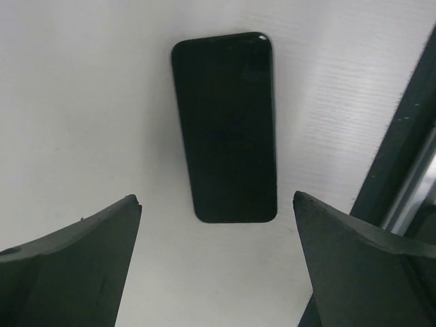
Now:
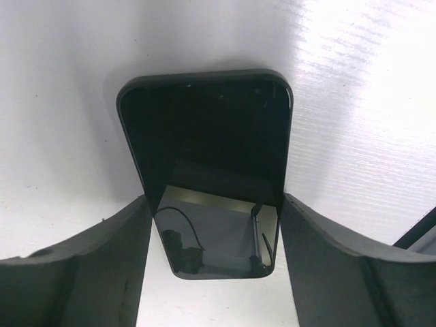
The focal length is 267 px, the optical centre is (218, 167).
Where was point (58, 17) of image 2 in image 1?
[117, 16]
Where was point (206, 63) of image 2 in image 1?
[191, 33]
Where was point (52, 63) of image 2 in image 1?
[111, 41]
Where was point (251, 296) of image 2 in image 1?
[247, 254]
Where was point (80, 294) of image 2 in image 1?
on the gripper
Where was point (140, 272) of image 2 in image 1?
on the gripper
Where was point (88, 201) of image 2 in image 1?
[121, 141]
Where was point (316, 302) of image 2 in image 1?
on the gripper
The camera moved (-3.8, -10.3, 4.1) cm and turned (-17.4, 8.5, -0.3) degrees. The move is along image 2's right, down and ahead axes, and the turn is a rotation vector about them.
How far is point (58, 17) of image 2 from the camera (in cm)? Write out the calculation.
Match in image 1: (117, 16)
Lens distortion: small
With the camera's turn undone = (117, 16) rotated by (17.4, -8.5, 0.3) degrees = (31, -141)
Disparity in y = -141 - 17 = -158 px
Pixels from centre = -141 - 167 = -308 px
Depth = (focal length · move down - pixels from centre · move ahead) / disparity = (267 · (-10.3) - (-308) · 4.1) / (-158) = (-2750.1 - (-1262.8)) / (-158) = -1487.3 / (-158) = 9.4 cm
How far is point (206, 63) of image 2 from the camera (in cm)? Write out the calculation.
Match in image 1: (191, 33)
Lens distortion: small
With the camera's turn undone = (191, 33) rotated by (17.4, -8.5, 0.3) degrees = (139, -99)
Disparity in y = -99 - 63 = -162 px
Pixels from centre = -99 - 167 = -266 px
Depth = (focal length · move down - pixels from centre · move ahead) / disparity = (267 · (-10.3) - (-266) · 4.1) / (-162) = (-2750.1 - (-1090.6)) / (-162) = -1659.5 / (-162) = 10.2 cm
